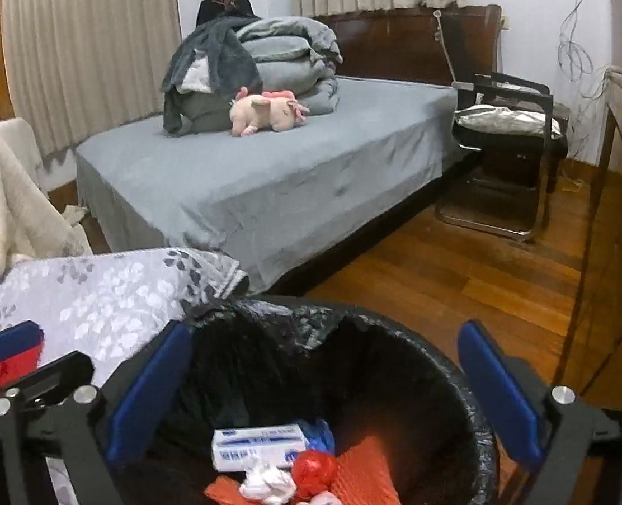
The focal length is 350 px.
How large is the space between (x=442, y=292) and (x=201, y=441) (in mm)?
955

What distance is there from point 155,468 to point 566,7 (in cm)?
247.7

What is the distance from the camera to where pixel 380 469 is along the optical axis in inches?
10.90

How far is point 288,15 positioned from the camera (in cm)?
259.7

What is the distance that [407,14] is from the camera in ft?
6.171

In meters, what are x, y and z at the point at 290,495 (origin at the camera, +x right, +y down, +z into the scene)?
(-0.024, 0.251, 0.289)

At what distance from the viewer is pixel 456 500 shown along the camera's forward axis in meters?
0.190

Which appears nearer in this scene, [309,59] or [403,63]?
[309,59]

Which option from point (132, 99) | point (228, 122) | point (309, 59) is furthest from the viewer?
point (132, 99)

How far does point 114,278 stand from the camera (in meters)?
0.469

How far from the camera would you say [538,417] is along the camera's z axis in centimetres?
6.3

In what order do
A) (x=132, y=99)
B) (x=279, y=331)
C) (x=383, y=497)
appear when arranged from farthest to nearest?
1. (x=132, y=99)
2. (x=279, y=331)
3. (x=383, y=497)

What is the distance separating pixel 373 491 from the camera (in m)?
0.262

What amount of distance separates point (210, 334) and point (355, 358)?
152mm

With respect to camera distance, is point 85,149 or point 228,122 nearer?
point 228,122

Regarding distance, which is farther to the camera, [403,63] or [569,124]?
[403,63]

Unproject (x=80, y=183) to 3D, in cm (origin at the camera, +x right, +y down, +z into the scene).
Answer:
(-149.5, -42.1, 182.3)

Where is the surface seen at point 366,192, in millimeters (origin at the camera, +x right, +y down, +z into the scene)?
(192, -208, 1176)

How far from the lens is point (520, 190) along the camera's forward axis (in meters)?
1.594

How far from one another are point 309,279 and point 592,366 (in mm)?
905

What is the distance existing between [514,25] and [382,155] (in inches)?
57.06

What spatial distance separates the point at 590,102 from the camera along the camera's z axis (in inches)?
53.74

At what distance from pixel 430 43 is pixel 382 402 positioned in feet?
7.576
